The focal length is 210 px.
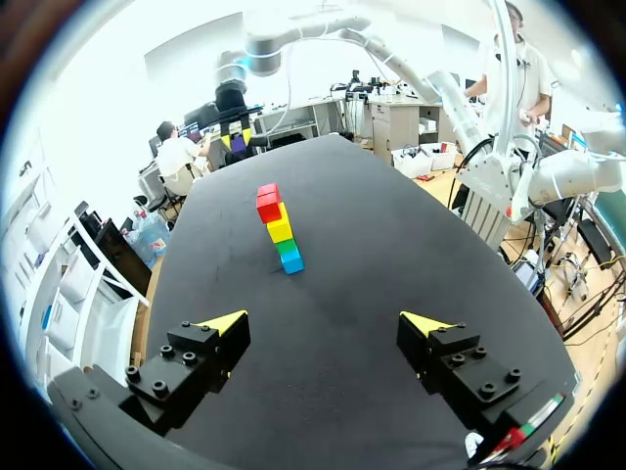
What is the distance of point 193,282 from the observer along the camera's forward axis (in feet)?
1.152

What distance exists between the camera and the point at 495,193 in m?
0.461

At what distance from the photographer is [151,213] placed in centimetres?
156.3

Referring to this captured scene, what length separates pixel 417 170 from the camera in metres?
1.922

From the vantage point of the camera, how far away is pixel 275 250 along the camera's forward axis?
384mm

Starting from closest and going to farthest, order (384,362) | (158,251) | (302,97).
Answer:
(384,362), (158,251), (302,97)

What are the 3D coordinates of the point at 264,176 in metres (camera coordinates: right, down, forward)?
(-0.191, -0.207, 0.639)

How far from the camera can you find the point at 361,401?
7.30 inches

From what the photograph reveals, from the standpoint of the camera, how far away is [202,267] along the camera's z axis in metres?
0.377

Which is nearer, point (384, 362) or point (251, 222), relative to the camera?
point (384, 362)

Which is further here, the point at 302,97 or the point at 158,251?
the point at 302,97

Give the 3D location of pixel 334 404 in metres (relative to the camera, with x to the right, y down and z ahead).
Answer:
(0.013, 0.197, 0.188)

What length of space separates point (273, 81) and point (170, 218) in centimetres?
226.7

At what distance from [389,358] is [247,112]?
565mm

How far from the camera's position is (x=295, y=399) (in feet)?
0.645

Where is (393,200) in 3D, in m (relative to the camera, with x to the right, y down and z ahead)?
(0.161, -0.089, 0.444)

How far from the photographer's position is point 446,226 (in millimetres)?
359

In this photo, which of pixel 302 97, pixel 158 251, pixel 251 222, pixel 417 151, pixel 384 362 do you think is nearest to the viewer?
pixel 384 362

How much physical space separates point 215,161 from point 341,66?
2432mm

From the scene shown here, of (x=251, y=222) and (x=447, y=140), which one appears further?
(x=447, y=140)

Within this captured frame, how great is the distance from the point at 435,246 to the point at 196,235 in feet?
1.803

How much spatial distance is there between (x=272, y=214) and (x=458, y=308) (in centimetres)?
30.7
